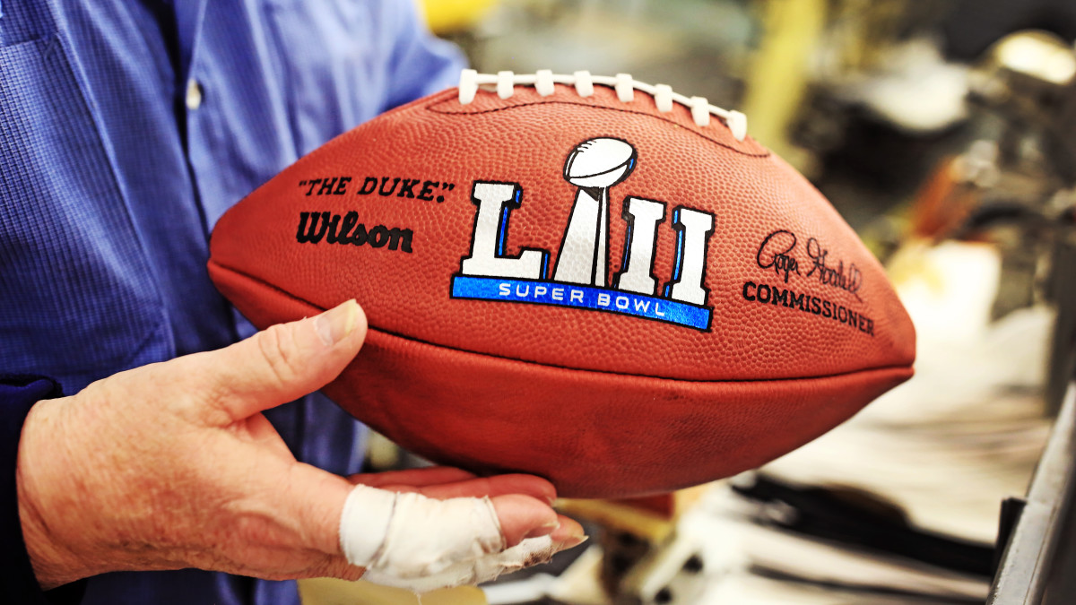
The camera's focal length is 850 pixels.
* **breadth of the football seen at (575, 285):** 15.2 cm.
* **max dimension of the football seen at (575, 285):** 26.4 cm.
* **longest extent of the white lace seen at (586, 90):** 11.9 cm.
